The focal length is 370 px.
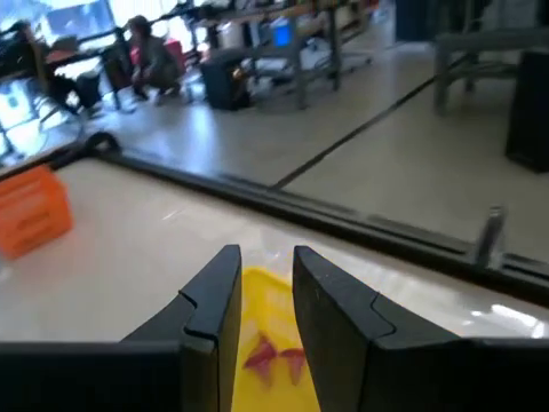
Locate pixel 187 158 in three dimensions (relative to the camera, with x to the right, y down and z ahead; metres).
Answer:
(-0.625, -0.338, 2.608)

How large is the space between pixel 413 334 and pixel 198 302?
38mm

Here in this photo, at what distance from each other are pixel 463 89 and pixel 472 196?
1.524 meters

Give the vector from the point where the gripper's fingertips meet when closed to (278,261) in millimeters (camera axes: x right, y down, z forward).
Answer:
(3, 34, 244)

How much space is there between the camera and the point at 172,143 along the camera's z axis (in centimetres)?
290.8

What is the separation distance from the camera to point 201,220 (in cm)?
42.8

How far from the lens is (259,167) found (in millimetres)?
2306

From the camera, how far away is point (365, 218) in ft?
1.249

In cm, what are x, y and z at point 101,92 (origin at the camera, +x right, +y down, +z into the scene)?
(-167.7, -110.2, 345.2)

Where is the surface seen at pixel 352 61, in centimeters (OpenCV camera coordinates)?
(83.6, -156.3, 410.7)

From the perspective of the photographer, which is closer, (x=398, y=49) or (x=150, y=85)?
(x=150, y=85)

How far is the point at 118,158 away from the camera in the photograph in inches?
25.78

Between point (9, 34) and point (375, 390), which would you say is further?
point (9, 34)

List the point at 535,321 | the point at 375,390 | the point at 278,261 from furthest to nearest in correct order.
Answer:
1. the point at 278,261
2. the point at 535,321
3. the point at 375,390

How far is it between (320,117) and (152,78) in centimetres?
181.0

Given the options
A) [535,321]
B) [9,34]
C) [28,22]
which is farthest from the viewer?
[28,22]

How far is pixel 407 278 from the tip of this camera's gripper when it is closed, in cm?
23.7

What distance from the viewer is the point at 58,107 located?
318.8cm

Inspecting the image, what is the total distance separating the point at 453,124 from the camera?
8.162 feet

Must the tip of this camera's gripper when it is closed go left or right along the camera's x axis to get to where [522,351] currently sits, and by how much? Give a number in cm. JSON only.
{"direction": "right", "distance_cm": 2.4}

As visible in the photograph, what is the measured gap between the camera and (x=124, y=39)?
3446mm

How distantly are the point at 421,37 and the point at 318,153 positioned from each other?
8.186 feet

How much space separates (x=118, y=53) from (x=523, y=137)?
3.350m

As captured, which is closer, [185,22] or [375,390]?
[375,390]

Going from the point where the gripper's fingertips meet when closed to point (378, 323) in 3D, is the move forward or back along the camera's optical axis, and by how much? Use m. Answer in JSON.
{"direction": "back", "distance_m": 0.043}

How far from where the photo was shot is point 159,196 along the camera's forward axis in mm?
496

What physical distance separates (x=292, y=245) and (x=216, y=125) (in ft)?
9.450
